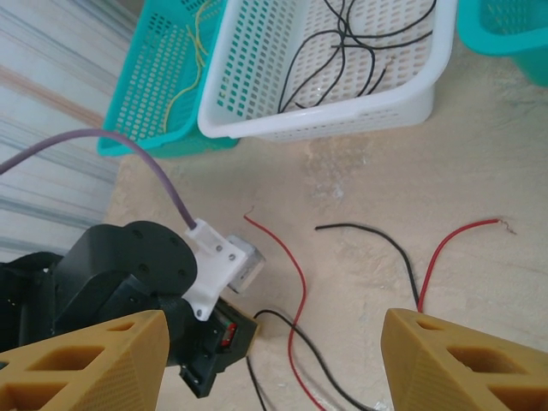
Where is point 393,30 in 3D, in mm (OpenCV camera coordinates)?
(137, -195, 378)

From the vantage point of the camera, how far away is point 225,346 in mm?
283

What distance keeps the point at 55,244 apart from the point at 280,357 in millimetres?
570

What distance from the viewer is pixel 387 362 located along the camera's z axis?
0.090m

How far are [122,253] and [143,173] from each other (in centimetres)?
49.2

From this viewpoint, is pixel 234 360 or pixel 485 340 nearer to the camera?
pixel 485 340

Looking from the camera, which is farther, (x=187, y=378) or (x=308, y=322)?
(x=308, y=322)

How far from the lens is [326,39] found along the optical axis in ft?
1.440

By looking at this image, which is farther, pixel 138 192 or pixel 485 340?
pixel 138 192

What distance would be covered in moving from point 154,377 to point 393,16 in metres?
0.429

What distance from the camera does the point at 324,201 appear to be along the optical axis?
0.375m

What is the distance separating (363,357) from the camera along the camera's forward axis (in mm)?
299

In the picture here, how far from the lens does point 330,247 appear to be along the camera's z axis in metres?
0.353

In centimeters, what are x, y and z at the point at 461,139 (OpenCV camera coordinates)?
(17.2, -5.7, 30.3)

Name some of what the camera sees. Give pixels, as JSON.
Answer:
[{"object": "red cable", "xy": [304, 287]}, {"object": "black cable", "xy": [389, 239]}]

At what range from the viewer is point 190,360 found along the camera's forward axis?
285mm

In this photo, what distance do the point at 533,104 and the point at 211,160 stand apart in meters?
0.399

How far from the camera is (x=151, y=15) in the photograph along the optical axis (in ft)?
2.040
